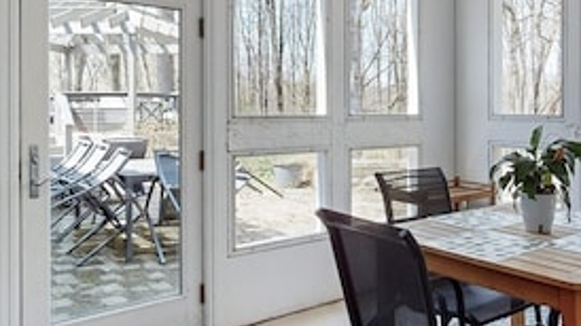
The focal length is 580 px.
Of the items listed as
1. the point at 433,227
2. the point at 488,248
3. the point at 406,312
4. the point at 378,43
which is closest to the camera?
the point at 406,312

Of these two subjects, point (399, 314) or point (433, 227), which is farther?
point (433, 227)

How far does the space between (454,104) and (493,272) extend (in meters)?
2.88

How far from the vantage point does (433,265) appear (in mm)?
2271

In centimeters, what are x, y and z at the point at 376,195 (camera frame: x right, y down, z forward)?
(66, 24, 432)

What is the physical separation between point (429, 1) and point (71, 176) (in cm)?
275

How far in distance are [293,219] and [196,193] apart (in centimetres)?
69

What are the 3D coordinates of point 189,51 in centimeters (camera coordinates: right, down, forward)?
(-54, -65, 355)

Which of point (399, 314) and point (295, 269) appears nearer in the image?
point (399, 314)

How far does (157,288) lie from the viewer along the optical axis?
362 cm

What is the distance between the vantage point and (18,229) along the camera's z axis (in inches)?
126

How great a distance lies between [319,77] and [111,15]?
4.30 ft

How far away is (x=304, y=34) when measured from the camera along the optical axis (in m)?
3.95

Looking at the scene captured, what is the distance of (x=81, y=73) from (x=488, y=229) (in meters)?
2.23

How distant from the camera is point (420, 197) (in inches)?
122

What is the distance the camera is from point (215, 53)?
141 inches

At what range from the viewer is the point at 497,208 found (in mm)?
2918

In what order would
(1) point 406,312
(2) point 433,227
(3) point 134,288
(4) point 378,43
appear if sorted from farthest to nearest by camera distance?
1. (4) point 378,43
2. (3) point 134,288
3. (2) point 433,227
4. (1) point 406,312

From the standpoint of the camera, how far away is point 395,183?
3.11m

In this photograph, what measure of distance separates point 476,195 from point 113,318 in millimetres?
2398

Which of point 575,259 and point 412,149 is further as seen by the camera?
point 412,149

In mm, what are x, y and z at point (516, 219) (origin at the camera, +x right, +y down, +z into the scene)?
(1094, 282, 2664)

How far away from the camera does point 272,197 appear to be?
3915 mm
